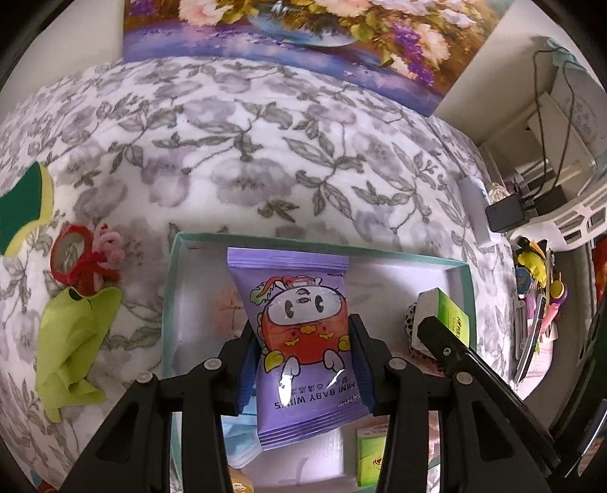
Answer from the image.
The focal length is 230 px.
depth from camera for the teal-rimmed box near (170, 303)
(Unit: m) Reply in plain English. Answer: Maybe 0.139 meters.
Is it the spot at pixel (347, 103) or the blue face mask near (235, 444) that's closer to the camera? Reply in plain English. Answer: That's the blue face mask near (235, 444).
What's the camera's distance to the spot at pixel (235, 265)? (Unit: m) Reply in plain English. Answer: The spot at pixel (235, 265) sits about 0.108 meters away.
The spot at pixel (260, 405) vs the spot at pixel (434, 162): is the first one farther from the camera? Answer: nope
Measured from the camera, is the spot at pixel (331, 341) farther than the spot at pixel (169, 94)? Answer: nope
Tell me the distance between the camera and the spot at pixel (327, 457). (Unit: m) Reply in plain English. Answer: Maybe 0.153 meters.
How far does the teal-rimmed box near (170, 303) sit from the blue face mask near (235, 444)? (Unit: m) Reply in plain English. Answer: Straight line: 0.106 meters.
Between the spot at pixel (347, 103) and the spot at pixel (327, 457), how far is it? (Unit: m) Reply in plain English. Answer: Approximately 0.432 meters.
